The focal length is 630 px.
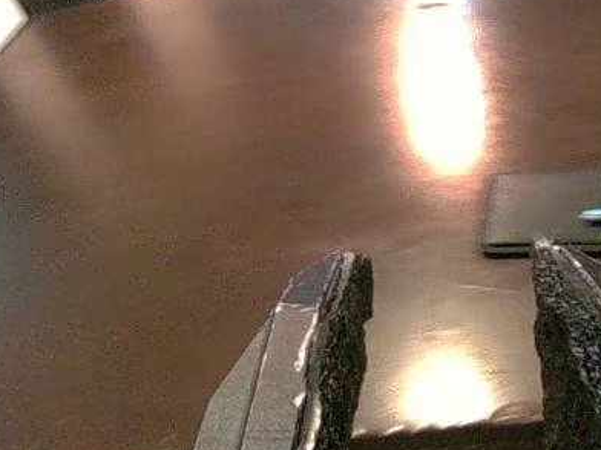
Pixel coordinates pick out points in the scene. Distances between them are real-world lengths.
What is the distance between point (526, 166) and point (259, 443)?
311 mm

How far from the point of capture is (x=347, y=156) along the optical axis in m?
0.417

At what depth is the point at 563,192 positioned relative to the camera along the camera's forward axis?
1.038 feet

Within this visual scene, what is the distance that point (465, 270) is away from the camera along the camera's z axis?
0.981 ft

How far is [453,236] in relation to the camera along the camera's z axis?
1.054 ft

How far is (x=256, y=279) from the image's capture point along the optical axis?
1.144ft

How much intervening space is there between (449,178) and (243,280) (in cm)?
13.2

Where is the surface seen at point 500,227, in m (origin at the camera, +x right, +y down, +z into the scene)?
(0.103, 0.001, 0.312)

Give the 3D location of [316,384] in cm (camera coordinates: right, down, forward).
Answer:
(0.2, 1.9, 7.6)

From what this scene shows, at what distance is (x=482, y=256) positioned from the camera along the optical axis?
0.991ft

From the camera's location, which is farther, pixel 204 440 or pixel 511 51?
pixel 511 51

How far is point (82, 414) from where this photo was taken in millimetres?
318

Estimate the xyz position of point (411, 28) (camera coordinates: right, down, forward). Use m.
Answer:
(0.097, -0.172, 0.532)

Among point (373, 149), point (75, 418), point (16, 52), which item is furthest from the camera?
point (16, 52)

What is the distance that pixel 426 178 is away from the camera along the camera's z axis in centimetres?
36.8

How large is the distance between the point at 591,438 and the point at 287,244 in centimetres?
29.4

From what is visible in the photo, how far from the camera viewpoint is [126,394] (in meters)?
0.318

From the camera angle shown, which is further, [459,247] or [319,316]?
[459,247]

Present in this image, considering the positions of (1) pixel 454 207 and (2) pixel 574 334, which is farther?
(1) pixel 454 207

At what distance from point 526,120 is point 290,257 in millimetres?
173

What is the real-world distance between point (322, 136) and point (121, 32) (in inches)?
17.61

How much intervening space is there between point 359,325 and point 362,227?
25.0 centimetres

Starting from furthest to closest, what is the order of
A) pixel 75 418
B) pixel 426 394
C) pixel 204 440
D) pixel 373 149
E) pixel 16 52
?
1. pixel 16 52
2. pixel 373 149
3. pixel 75 418
4. pixel 426 394
5. pixel 204 440
